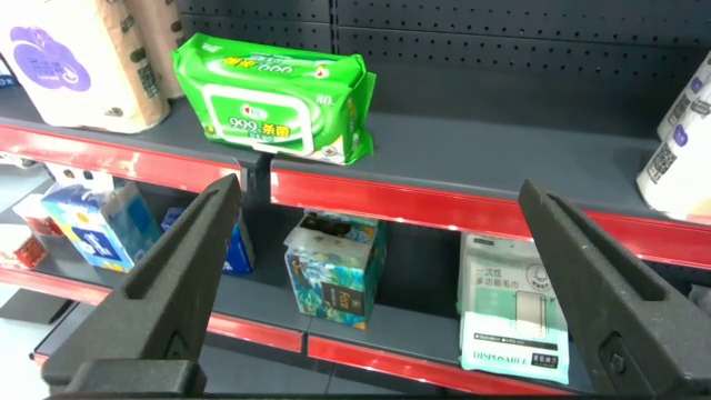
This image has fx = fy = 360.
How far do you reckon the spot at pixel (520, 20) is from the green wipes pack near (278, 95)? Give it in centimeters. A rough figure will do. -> approx. 39 cm
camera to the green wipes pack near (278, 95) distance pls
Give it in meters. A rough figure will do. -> approx. 0.35 m
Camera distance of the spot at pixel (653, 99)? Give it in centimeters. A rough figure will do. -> approx. 50 cm
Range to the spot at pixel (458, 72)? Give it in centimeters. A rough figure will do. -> approx. 57 cm
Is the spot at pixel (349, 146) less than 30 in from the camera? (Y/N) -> Y
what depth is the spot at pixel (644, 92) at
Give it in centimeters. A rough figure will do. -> approx. 51 cm
